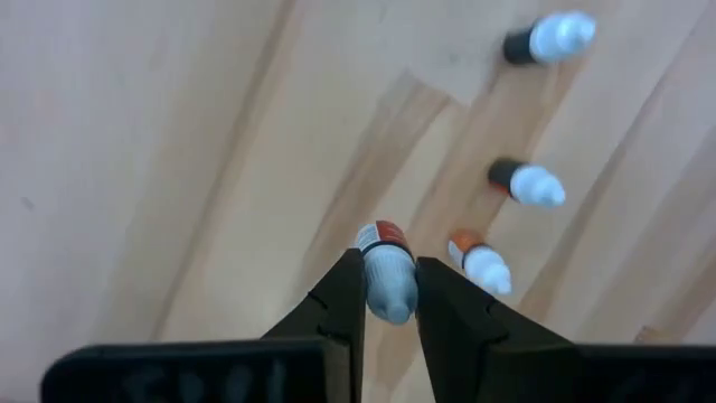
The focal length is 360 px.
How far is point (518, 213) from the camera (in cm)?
20.1
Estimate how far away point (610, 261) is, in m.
0.217
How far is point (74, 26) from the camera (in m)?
0.151
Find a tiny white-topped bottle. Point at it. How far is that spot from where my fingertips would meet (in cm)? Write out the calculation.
Where the fingertips would meet: pixel (394, 268), depth ≈ 11.0 cm
Tiny white-topped bottle: pixel (530, 184), depth ≈ 15.7 cm
Forward = object depth - fingertip depth = 15.7 - 11.0 = 4.7 cm
Right of the fingertips ≈ 6.4 cm
Down from the fingertips ≈ -2.8 cm
Total distance = √(forward² + right² + down²) = √(4.7² + 6.4² + (-2.8)²) = 8.4 cm
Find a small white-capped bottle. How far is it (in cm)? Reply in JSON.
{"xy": [473, 255], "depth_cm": 17.4}
